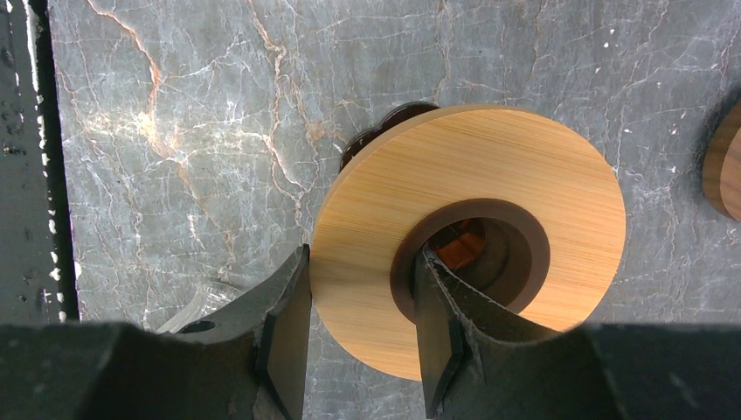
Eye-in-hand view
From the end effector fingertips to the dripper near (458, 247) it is 4.2 cm.
